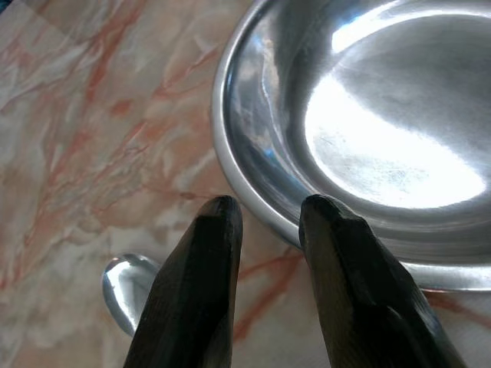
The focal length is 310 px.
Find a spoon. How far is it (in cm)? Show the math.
Position in the image: (128, 276)
Opposite edges: (113, 316), (137, 254)
Apparent size = sqrt((137 - 113)^2 + (316 - 254)^2) = 66 px
Actual size ≈ 3.6 cm
Depth = focal length * actual size / apparent size = 310 * 3.6 / 66 = 16.9 cm
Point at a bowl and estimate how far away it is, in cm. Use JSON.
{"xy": [355, 101], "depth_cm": 15.9}
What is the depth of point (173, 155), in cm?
21.8
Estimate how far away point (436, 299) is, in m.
0.118
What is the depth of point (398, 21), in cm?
15.5
